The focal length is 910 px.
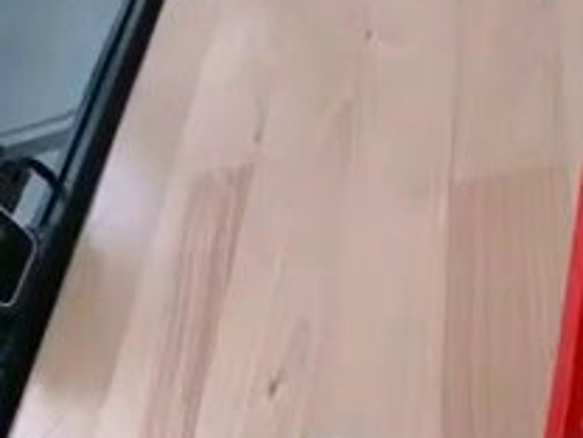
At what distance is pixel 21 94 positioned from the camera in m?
2.547

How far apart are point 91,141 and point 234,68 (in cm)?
8.4

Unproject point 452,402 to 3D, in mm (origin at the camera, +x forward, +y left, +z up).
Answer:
(289, -53, -60)

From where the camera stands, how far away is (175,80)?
1.665 ft

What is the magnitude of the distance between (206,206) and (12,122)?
215.6cm

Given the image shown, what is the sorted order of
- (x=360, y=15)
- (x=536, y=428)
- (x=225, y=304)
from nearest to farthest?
(x=536, y=428)
(x=225, y=304)
(x=360, y=15)

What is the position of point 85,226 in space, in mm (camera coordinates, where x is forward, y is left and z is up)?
(458, 99, -5)

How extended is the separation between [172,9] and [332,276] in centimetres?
26.9

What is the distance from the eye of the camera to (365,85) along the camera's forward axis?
1.400ft

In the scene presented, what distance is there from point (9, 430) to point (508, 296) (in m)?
0.215

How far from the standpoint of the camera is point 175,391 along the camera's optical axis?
1.148 ft

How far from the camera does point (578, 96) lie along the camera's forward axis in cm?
35.9

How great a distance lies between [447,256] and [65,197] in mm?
216

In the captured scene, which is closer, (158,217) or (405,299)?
(405,299)

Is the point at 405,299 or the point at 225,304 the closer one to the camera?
the point at 405,299

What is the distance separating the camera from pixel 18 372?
39.9 cm

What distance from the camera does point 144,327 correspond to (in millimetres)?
383

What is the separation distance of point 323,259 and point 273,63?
0.148 metres

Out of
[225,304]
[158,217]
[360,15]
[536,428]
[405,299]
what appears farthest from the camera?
[360,15]

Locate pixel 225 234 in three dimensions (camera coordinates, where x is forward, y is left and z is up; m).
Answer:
(0.399, 0.027, -0.007)

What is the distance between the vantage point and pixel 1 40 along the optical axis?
283.5cm

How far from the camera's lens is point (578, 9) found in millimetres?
396
